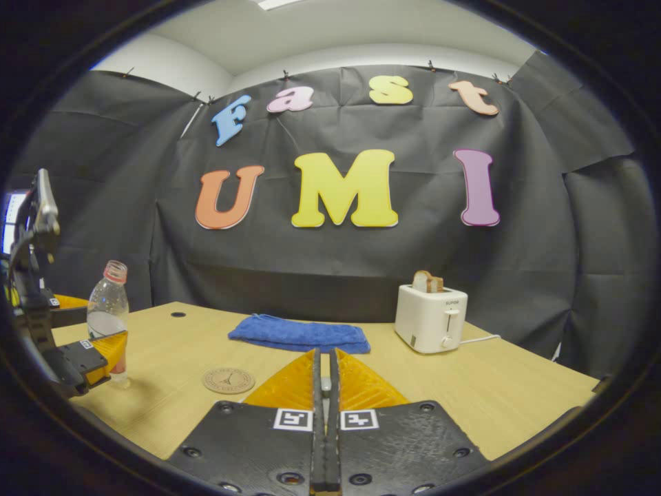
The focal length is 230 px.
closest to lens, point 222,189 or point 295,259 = point 295,259
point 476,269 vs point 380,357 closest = point 380,357
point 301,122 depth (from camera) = 79.9 cm
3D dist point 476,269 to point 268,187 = 80.7 cm
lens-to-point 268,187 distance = 78.6 cm
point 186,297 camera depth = 79.4 cm
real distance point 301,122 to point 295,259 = 66.0 cm
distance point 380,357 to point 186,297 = 82.9 cm
